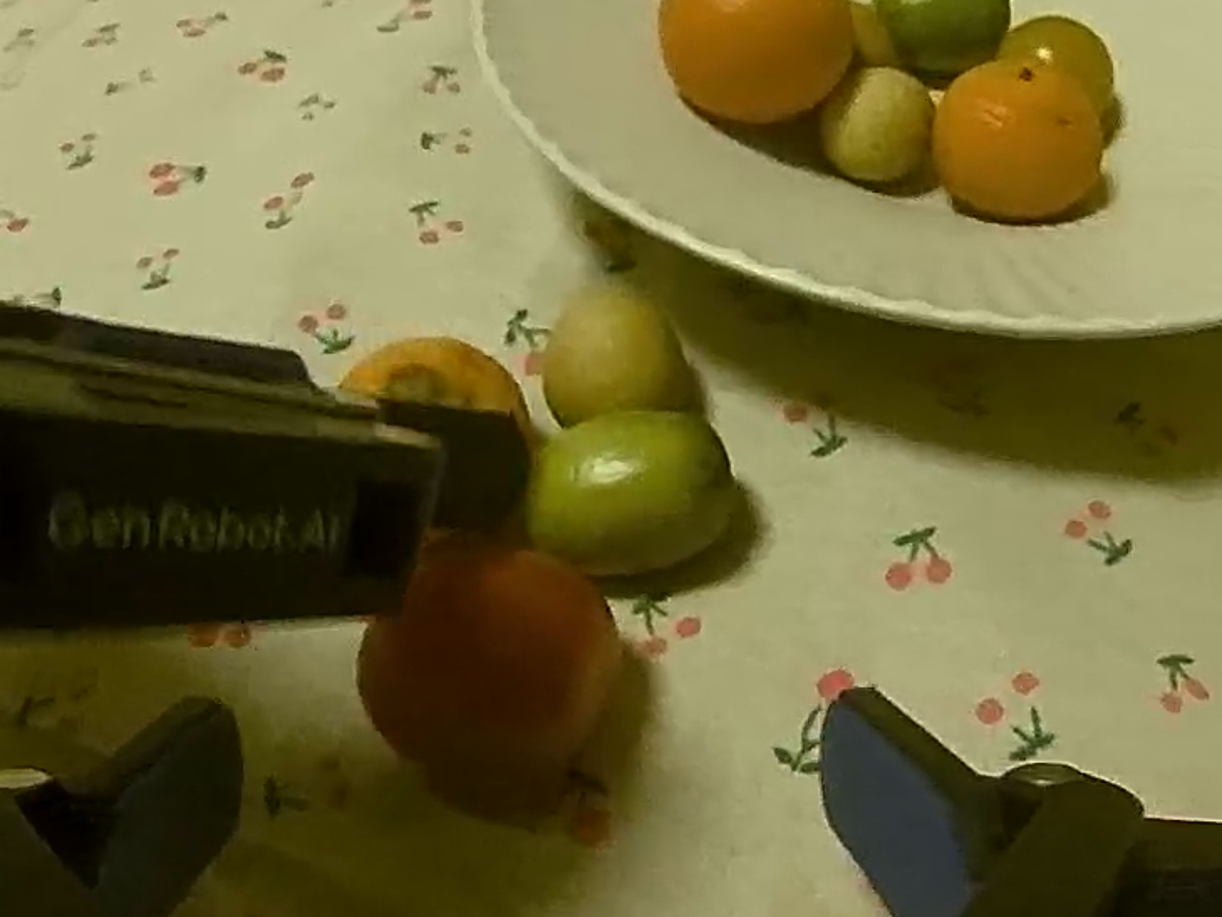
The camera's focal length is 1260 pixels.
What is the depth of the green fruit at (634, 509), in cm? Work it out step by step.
Actual size ≈ 2.7 cm
Opposite edges: (616, 407), (647, 575)
Size in pixels = √((647 - 616)² + (575 - 407)²) = 171 px
Distance = focal length · actual size / size in pixels = 1260 · 2.7 / 171 = 19.9 cm
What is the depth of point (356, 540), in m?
0.12
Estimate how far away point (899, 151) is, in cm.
24.8
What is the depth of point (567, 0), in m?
0.27
